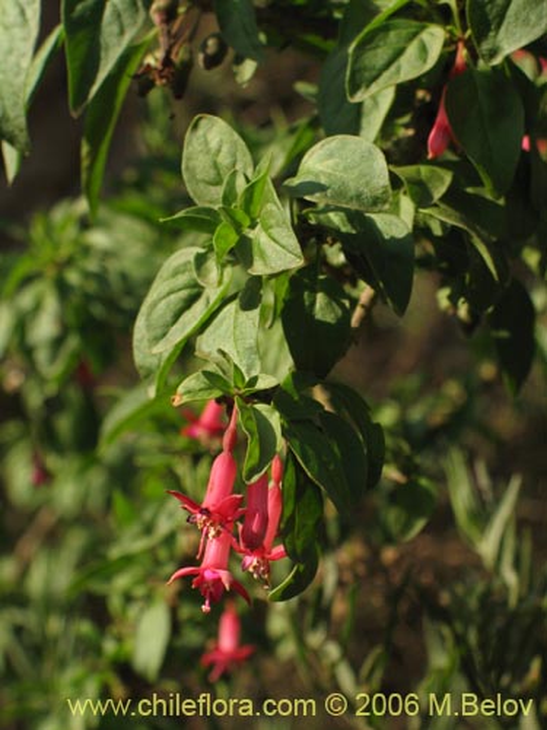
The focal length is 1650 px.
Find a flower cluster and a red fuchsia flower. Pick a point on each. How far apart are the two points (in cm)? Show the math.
Flower cluster: pixel (232, 523), depth ~ 25.7 cm
Red fuchsia flower: pixel (216, 495), depth ~ 25.7 cm
Gap in the image plane ~ 0.5 cm
Depth gap = 25.7 - 25.7 = 0.0 cm
Total distance = sqrt(gap in the image plane**2 + depth gap**2) = sqrt(0.5**2 + 0.0**2) = 0.5 cm
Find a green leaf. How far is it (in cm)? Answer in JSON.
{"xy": [105, 121], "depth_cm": 28.9}
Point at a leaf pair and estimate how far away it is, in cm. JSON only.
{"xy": [235, 200], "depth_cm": 25.7}
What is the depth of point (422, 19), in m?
0.268
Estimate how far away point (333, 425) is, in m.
0.247
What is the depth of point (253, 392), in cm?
24.2
